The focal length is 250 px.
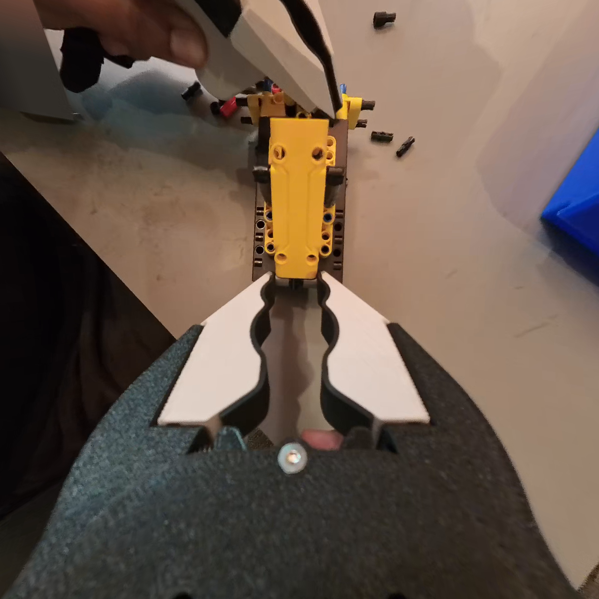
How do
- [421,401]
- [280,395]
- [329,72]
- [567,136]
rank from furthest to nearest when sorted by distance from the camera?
[567,136] → [280,395] → [329,72] → [421,401]

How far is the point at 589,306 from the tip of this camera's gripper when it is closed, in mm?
217

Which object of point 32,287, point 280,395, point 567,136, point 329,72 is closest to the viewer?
point 329,72

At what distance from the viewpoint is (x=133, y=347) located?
28.2cm

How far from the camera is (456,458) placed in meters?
0.056

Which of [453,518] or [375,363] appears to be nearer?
[453,518]

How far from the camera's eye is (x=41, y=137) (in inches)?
7.26

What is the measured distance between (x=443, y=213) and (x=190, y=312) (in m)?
0.199

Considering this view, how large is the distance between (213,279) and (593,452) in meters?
0.294

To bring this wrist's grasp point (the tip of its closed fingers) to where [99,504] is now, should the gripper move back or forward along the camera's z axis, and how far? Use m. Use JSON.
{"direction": "back", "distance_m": 0.104}

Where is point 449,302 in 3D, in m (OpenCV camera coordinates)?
(0.109, 0.002, 0.183)

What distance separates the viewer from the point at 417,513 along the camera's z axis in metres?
0.045

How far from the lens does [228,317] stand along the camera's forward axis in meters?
0.099

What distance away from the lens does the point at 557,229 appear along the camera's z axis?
0.190 meters

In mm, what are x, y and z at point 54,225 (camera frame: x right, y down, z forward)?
(-286, -87, 294)

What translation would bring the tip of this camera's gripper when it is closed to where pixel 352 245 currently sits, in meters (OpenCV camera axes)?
(0.039, -0.025, 0.032)

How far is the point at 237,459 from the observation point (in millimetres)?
52

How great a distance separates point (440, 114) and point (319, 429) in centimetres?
25.4

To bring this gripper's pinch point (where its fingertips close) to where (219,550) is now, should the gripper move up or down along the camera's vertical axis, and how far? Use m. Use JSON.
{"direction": "down", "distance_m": 0.055}

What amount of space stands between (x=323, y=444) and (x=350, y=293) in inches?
4.51

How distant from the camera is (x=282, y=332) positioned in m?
0.178

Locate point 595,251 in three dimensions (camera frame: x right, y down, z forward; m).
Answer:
(0.210, -0.034, 0.178)

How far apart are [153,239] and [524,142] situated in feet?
0.958

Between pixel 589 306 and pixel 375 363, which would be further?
pixel 589 306

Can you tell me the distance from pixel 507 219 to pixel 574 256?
57 millimetres

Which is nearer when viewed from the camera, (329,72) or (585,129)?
(329,72)

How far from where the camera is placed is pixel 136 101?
189 millimetres
